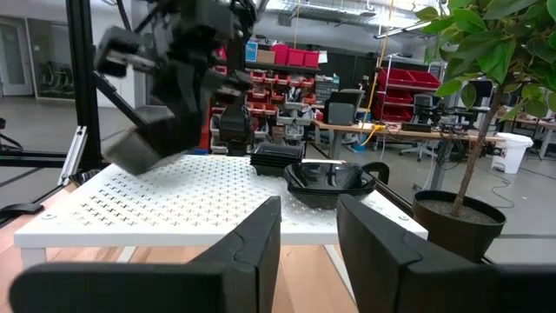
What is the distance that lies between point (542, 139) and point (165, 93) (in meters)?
6.39

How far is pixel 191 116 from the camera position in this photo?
308 millimetres

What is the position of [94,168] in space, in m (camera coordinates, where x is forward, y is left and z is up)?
(0.655, 0.431, -0.025)

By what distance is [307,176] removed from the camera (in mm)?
295

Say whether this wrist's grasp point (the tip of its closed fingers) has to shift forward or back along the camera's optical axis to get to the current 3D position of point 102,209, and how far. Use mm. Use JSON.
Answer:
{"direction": "forward", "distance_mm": 117}

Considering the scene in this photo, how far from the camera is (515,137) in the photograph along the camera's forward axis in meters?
3.37

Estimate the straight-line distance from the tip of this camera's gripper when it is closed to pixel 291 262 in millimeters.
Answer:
331

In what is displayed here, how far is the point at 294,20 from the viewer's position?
3.85 m

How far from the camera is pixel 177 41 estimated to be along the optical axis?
31.2 centimetres

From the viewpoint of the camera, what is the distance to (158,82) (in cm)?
31.7

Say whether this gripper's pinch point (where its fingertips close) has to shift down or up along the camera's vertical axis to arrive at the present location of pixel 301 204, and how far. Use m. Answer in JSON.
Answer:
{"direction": "down", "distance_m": 0.027}

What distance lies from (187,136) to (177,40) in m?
0.11

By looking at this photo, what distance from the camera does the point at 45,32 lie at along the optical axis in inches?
149.60

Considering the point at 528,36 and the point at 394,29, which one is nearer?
the point at 528,36

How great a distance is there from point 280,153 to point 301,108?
6.117 ft

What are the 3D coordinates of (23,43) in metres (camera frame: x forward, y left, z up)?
(3.773, 3.447, 1.544)

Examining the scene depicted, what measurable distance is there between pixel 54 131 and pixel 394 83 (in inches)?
154.32

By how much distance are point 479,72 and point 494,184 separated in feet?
12.53

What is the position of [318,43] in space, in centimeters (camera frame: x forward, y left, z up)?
(396.9, -56.1, 161.4)

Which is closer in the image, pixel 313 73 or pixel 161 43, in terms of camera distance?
pixel 161 43

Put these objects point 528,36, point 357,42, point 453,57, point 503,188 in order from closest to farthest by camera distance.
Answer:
point 528,36
point 453,57
point 503,188
point 357,42

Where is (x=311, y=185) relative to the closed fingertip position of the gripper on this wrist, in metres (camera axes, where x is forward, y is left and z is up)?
(0.171, -0.022, -0.009)

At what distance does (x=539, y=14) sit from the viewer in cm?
25.6

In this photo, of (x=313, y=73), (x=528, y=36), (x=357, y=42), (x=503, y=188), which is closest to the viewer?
(x=528, y=36)

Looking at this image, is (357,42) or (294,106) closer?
(294,106)

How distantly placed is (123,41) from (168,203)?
0.17m

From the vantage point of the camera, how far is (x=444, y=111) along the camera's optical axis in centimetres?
284.6
